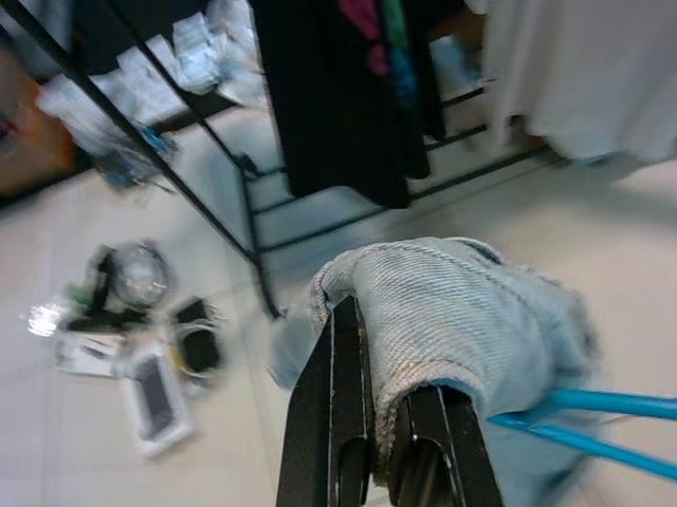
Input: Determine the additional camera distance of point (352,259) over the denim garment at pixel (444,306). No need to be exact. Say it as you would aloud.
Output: one inch
